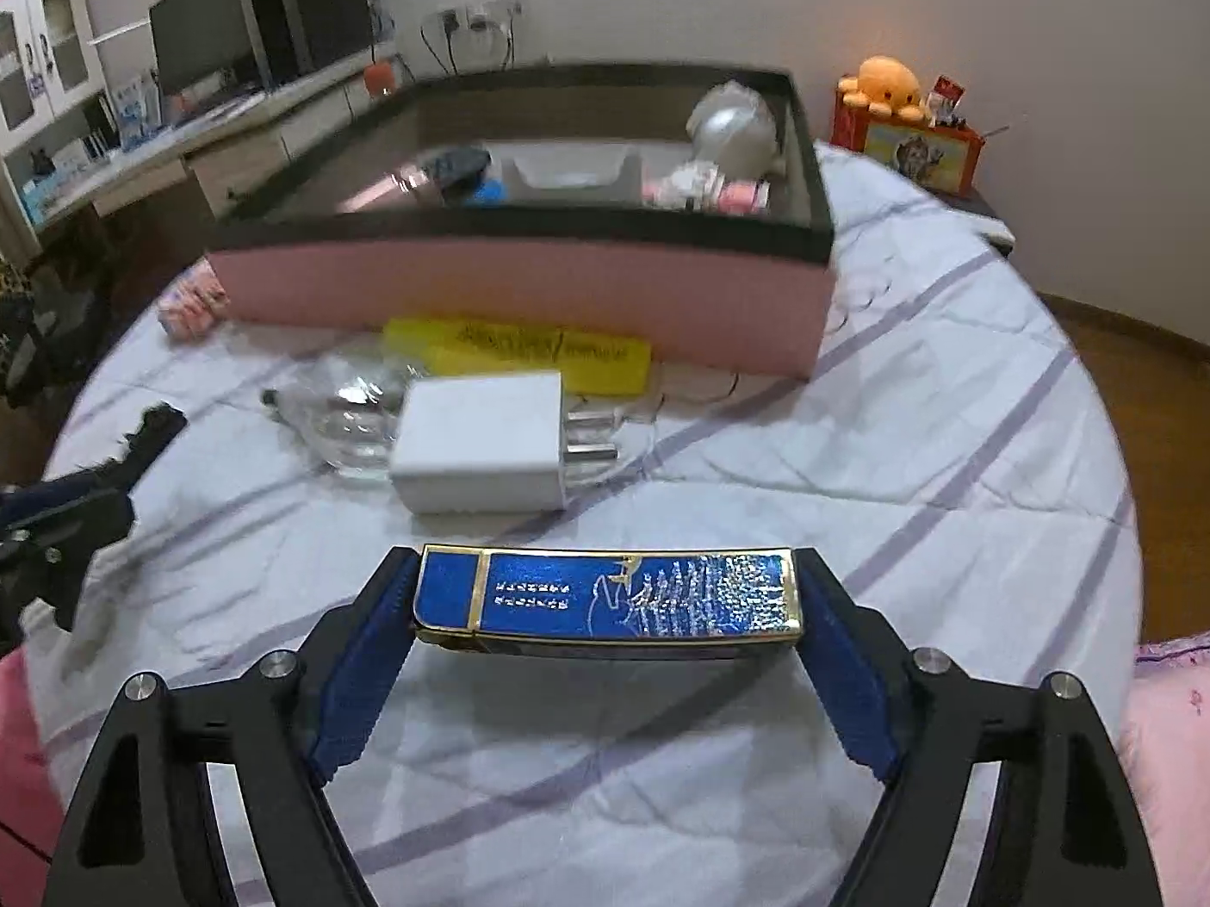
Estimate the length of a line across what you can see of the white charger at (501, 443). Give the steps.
Physical size ~ 4.1 cm
Endpoints: (497, 374), (506, 514)
Size in pixels = sqrt((506 - 497)**2 + (514 - 374)**2) = 140 px
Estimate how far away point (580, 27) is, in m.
0.989
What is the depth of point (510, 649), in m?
0.097
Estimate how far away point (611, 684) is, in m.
0.111
